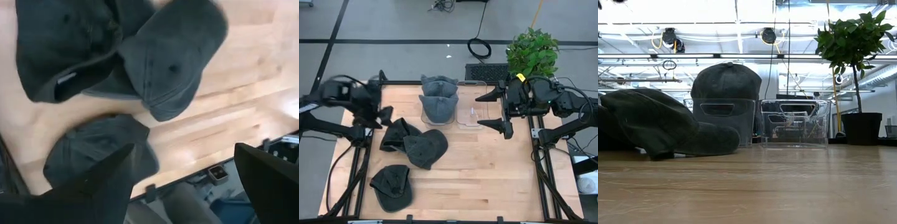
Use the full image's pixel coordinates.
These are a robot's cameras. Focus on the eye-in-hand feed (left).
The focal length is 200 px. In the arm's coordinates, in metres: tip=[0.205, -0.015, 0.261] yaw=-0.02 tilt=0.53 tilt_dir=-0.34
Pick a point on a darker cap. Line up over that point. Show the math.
Darker cap: at (57, 50)
Going straight down, the gripper lands at: (96, 61)
Error right in the picture ~ -0.042 m
Error up in the picture ~ 0.016 m
Picture right, in the arm's axes = (cos(yaw), sin(yaw)) = (cos(-0.02), sin(-0.02)) = (1.000, -0.020)
Picture up, in the arm's axes = (-sin(yaw), cos(yaw)) = (0.020, 1.000)
Move = error right * picture right + error up * picture up = -0.042 * (1.000, -0.020) + 0.016 * (0.020, 1.000) = (-0.042, 0.017) m
New position = tip + move = (0.205, -0.015) + (-0.042, 0.017) = (0.163, 0.002) m
Distance to move = sqrt((-0.042)**2 + 0.017**2) = 0.045 m
Lined up before moving (within 0.02 m)? 0.045 >= 0.02, so no
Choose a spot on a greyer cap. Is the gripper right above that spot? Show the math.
Greyer cap: at (169, 56)
Going straight down, the gripper lands at: (96, 61)
Error right in the picture ~ 0.092 m
Error up in the picture ~ 0.004 m
Picture right, in the arm's axes = (cos(yaw), sin(yaw)) = (cos(-0.02), sin(-0.02)) = (1.000, -0.020)
Picture up, in the arm's axes = (-sin(yaw), cos(yaw)) = (0.020, 1.000)
Move = error right * picture right + error up * picture up = 0.092 * (1.000, -0.020) + 0.004 * (0.020, 1.000) = (0.092, 0.002) m
New position = tip + move = (0.205, -0.015) + (0.092, 0.002) = (0.297, -0.013) m
Distance to move = sqrt(0.092**2 + 0.002**2) = 0.092 m
Lined up (within 0.02 m)? 0.092 >= 0.02, so no
